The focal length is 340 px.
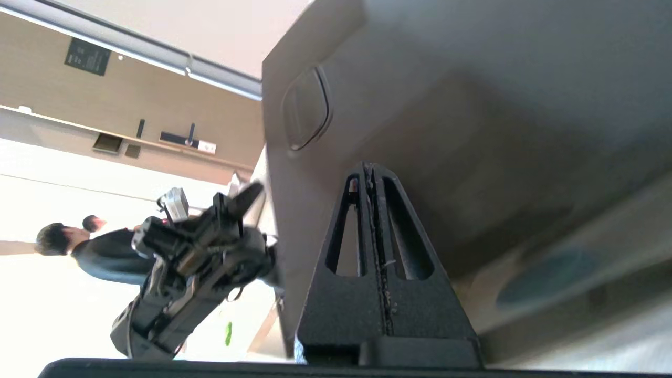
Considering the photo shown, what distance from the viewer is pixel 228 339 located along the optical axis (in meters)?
0.93

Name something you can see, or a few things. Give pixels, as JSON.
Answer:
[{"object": "oblong button", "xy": [305, 107]}]

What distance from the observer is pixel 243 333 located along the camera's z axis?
0.87m
